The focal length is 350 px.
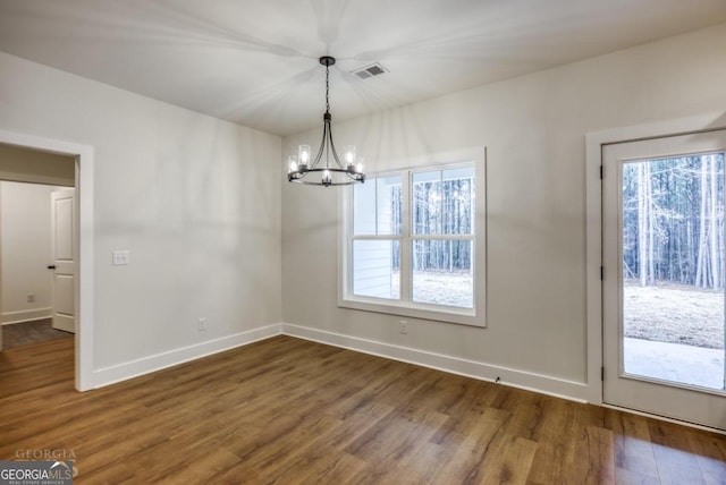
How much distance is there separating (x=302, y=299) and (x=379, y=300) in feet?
3.92

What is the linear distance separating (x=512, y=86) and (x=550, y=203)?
1.14 m

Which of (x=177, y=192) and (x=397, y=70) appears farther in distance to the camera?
(x=177, y=192)

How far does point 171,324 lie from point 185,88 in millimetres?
2433

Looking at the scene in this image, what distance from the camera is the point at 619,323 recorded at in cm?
275

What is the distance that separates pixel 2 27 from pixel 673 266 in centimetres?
506

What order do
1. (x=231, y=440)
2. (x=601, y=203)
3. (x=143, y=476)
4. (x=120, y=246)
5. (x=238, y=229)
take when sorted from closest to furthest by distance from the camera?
(x=143, y=476) < (x=231, y=440) < (x=601, y=203) < (x=120, y=246) < (x=238, y=229)

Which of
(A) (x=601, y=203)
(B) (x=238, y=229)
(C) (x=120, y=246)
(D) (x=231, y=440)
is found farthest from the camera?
(B) (x=238, y=229)

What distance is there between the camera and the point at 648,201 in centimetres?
267

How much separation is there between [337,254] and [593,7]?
3273mm

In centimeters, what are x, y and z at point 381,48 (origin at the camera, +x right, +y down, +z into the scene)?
(14, -150, 270)

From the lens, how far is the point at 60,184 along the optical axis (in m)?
4.92

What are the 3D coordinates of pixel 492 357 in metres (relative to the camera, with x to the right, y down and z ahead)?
(1.23, 1.09, 3.32)

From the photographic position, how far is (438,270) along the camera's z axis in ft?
12.3

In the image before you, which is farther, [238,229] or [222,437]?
[238,229]

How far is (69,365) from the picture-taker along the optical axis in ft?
12.4

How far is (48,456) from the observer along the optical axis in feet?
7.07

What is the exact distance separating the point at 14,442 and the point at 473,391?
132 inches

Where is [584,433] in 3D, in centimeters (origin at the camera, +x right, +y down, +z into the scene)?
(153, 132, 241)

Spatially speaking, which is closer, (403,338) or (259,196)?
(403,338)

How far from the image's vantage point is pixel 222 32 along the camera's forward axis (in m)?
2.50

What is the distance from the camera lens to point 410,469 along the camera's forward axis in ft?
6.74

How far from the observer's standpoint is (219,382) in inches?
130
